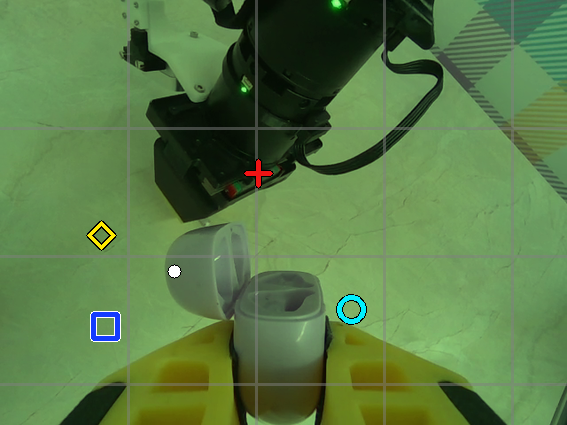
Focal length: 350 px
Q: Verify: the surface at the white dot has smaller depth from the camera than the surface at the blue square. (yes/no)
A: Yes
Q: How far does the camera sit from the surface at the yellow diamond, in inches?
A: 9.7 inches
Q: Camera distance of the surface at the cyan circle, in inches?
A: 11.7 inches
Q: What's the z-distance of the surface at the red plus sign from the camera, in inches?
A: 8.0 inches
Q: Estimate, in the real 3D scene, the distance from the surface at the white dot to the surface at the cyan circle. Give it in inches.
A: 9.6 inches
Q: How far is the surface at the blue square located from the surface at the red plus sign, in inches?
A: 5.5 inches
